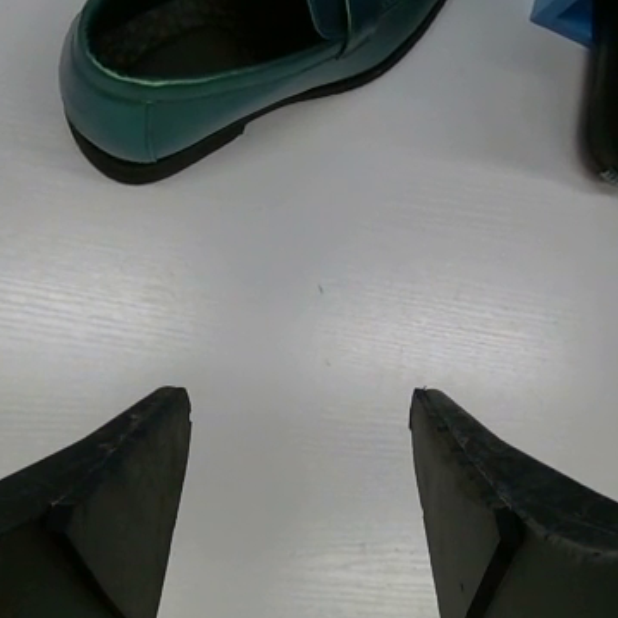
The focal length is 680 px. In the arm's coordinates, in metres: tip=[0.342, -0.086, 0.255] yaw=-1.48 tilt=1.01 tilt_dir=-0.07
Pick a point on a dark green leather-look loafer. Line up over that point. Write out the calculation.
Dark green leather-look loafer: at (264, 7)
Spot straight below the gripper: (214, 397)
Error right in the image ≈ 0.020 m
Error up in the image ≈ 0.210 m
Image right, in the arm's axes = (cos(yaw), sin(yaw)) = (cos(-1.48), sin(-1.48)) = (0.091, -0.996)
Image up, in the arm's axes = (-sin(yaw), cos(yaw)) = (0.996, 0.091)
Move = error right × image right + error up × image up = 0.020 × (0.091, -0.996) + 0.210 × (0.996, 0.091) = (0.211, -0.001) m
New position = tip + move = (0.342, -0.086) + (0.211, -0.001) = (0.553, -0.087) m
Length of the move = √(0.211² + (-0.001)²) = 0.211 m
Lined up already (within 0.02 m)? 0.211 ≥ 0.02, so no
